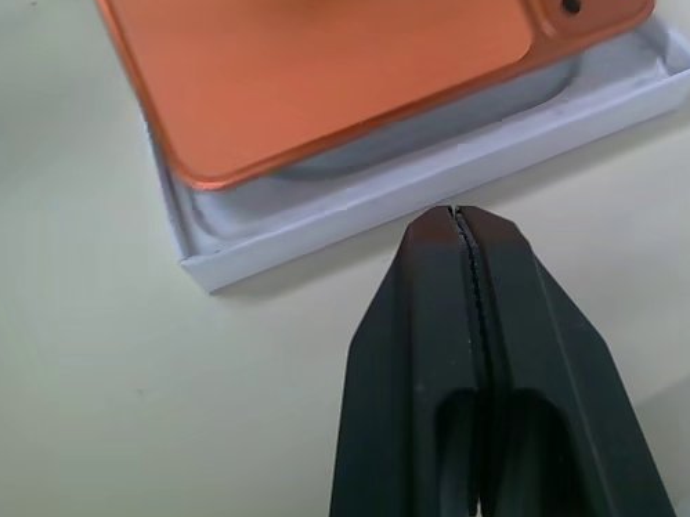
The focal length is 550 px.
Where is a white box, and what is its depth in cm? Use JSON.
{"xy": [645, 55], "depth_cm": 21.0}
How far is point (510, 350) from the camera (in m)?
0.062
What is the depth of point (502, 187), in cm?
18.2
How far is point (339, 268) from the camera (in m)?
0.168
